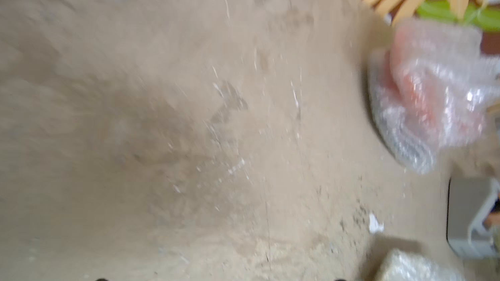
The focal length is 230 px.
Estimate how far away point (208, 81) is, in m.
0.20
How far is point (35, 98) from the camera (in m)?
0.14
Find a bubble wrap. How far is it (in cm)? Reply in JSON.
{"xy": [435, 85], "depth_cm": 24.3}
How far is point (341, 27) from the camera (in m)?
0.31
